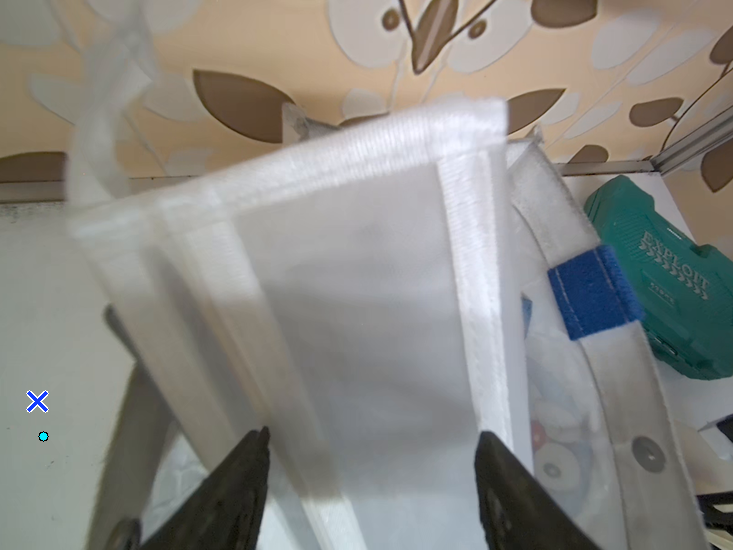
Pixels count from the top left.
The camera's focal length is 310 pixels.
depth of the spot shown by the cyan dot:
264 millimeters
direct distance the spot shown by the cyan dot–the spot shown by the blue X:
28 millimeters
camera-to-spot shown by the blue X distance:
270 millimeters
